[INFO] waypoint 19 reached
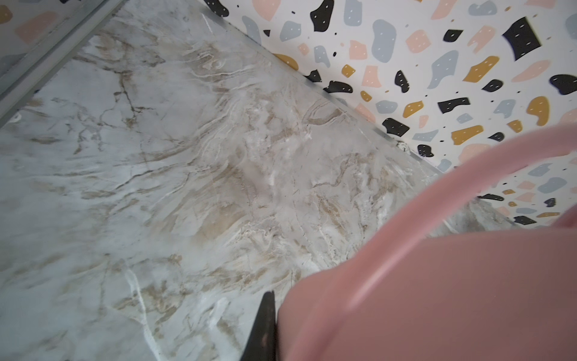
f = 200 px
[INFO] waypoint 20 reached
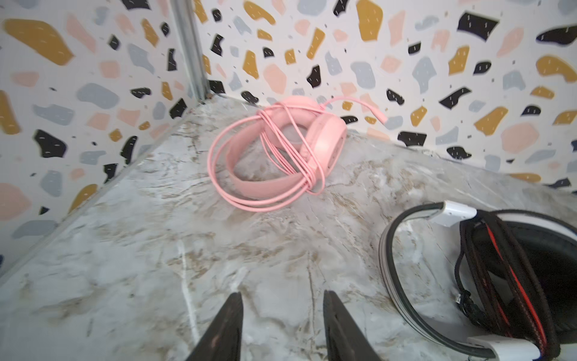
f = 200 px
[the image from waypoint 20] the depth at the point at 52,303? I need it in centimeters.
22.6

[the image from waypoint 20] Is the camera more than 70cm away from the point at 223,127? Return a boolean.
False

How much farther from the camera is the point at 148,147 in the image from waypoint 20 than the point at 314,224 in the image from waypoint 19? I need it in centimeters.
15.4

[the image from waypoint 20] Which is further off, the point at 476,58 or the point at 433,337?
point at 476,58

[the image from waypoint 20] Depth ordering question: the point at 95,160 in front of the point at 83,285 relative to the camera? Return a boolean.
False

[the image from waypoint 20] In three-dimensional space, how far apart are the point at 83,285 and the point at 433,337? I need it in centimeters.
39.6

